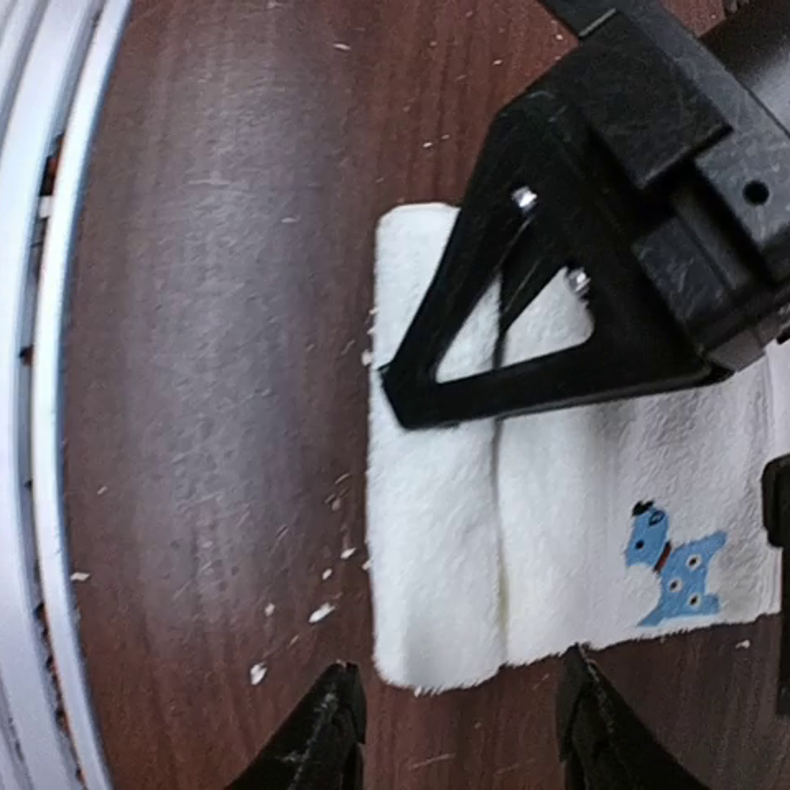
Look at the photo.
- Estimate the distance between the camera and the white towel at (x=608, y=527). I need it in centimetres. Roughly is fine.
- 16 cm
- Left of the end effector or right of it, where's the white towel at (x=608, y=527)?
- Right
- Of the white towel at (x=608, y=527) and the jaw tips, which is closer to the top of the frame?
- The white towel at (x=608, y=527)
